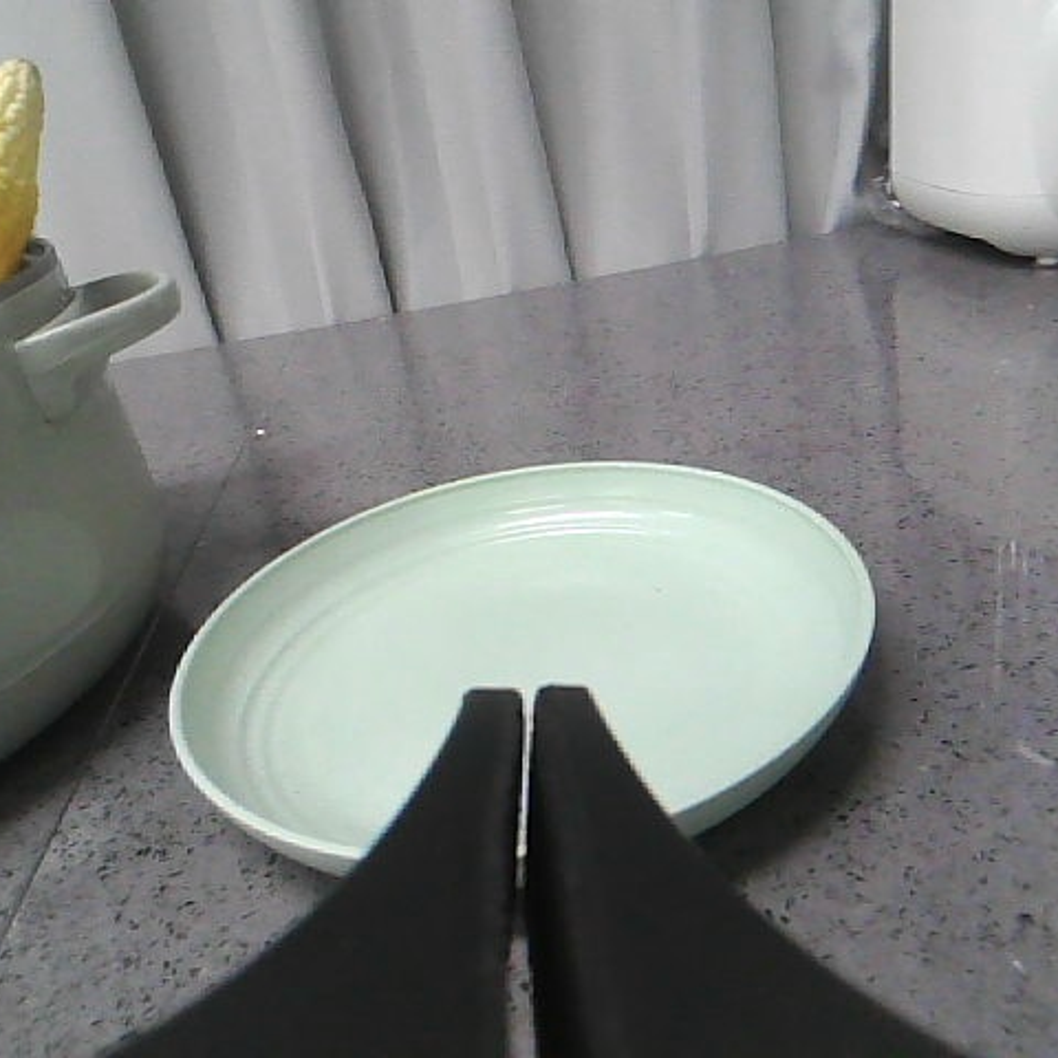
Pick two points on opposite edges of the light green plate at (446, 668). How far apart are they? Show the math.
True size ≈ 19.1 cm
Opposite edges: (173, 699), (874, 620)
Size in pixels = √((874 - 173)² + (699 - 620)²) = 705 px
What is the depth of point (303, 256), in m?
0.77
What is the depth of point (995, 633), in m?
0.32
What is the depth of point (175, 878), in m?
0.28
